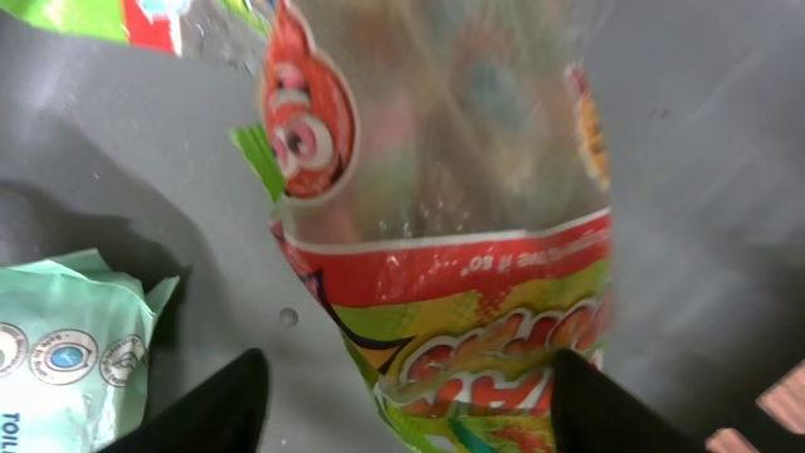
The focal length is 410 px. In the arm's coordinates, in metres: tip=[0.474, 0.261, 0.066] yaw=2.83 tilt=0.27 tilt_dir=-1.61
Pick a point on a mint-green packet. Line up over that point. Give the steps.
Mint-green packet: at (79, 312)
Going straight down, the gripper lands at: (399, 372)
Error right in the picture ~ -0.094 m
Error up in the picture ~ 0.003 m
Picture right, in the arm's axes = (cos(yaw), sin(yaw)) = (cos(2.83), sin(2.83)) = (-0.952, 0.307)
Picture up, in the arm's axes = (-sin(yaw), cos(yaw)) = (-0.307, -0.952)
Move = error right * picture right + error up * picture up = -0.094 * (-0.952, 0.307) + 0.003 * (-0.307, -0.952) = (0.089, -0.032) m
Goal = tip + move = (0.474, 0.261) + (0.089, -0.032) = (0.563, 0.229) m
Distance to move = sqrt(0.089**2 + (-0.032)**2) = 0.095 m
Already lined up (within 0.02 m)? 0.095 >= 0.02, so no
